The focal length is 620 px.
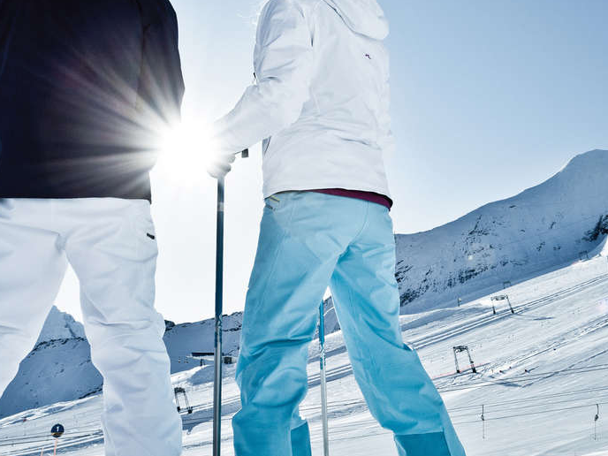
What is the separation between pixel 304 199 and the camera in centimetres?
208

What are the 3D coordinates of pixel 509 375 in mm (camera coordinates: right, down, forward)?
(6703, 4792, 20005)

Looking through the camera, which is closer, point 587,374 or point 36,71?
point 36,71

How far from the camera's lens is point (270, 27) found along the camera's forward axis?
2132mm

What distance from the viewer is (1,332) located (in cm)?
182

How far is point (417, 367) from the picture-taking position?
2.23m

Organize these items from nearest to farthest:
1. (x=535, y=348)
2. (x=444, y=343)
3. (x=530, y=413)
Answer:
1. (x=530, y=413)
2. (x=535, y=348)
3. (x=444, y=343)

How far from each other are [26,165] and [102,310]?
0.49 metres

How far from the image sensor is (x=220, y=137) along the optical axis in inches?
80.1

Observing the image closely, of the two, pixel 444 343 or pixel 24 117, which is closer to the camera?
pixel 24 117

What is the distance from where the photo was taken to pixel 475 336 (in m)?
29.7

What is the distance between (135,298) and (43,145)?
53 centimetres

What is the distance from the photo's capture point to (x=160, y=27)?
214cm

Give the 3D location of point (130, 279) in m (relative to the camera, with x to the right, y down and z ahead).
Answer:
(-0.52, 0.15, 1.89)

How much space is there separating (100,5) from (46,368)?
8732 centimetres

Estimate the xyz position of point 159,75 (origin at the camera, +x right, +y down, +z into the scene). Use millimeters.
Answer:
(-484, -514, 2136)

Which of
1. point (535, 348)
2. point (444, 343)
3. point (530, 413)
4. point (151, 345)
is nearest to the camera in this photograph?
point (151, 345)

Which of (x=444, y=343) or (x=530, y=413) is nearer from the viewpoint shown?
(x=530, y=413)

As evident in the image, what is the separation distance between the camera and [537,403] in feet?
51.2

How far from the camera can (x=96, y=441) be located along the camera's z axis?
24725mm

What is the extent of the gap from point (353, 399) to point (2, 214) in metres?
19.0

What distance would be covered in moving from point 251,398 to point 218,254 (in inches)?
19.0

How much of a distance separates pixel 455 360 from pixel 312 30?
24408 mm
